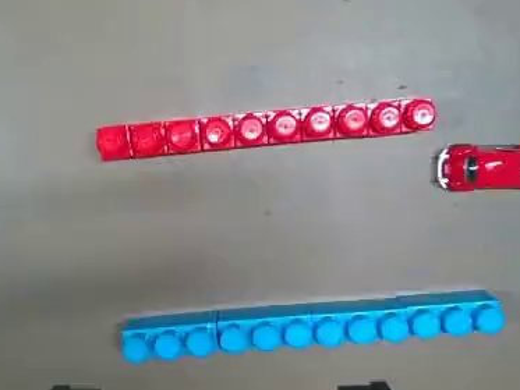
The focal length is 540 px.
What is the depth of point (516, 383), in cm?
58.9
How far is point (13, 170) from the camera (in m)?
0.541
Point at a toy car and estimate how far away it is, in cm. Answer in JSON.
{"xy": [466, 166], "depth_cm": 51.9}
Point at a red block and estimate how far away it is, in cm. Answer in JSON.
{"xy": [113, 144], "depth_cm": 49.2}
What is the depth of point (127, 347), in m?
0.521
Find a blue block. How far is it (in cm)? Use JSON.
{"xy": [165, 336], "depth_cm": 52.0}
